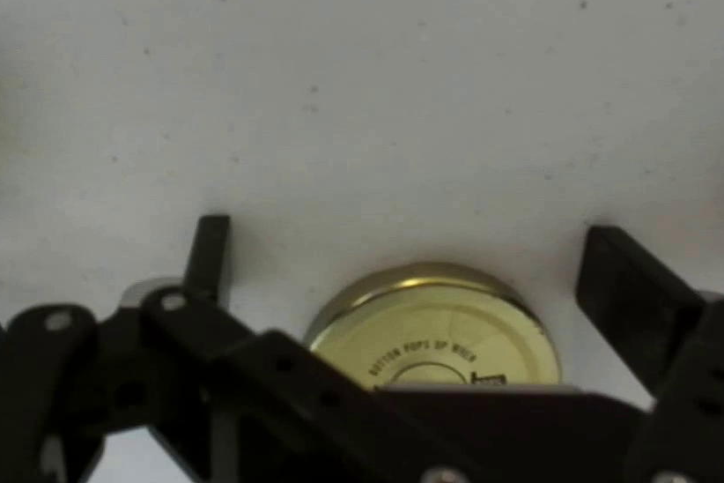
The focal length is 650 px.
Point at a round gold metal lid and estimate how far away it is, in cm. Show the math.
Pixel: (429, 325)
Opposite edges: (311, 326), (538, 322)
Size in the image = √((538 - 311)² + (326 - 322)²) = 227 px
Actual size ≈ 5.8 cm
Distance from the camera = focal length · actual size / size in the image = 650 · 5.8 / 227 = 16.6 cm
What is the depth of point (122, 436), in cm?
18.3
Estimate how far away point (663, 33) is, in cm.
14.7
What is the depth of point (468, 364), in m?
0.165
